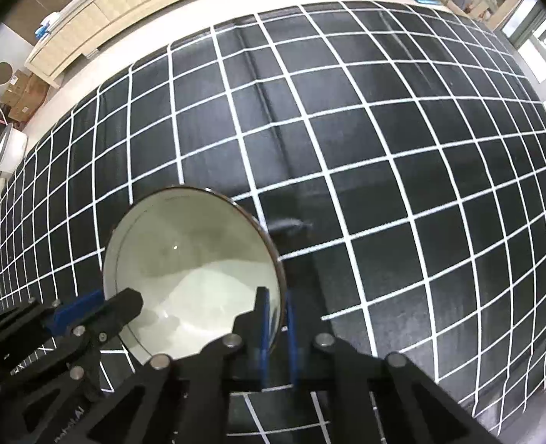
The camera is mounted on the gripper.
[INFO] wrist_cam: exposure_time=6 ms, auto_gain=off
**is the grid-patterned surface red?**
No, it's black with white lines.

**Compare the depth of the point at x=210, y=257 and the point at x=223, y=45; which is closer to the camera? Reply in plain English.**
The point at x=210, y=257, I think.

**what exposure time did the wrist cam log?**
The wrist cam logged an exposure time of 6 ms.

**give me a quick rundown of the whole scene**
A pale, round bowl with a dark rim sits on a black surface with a white grid pattern. Black gripper parts come in from the bottom and lower left, overlapping the bowl. Some light wood and other partly visible items are in the top left corner.

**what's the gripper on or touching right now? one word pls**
Bowl

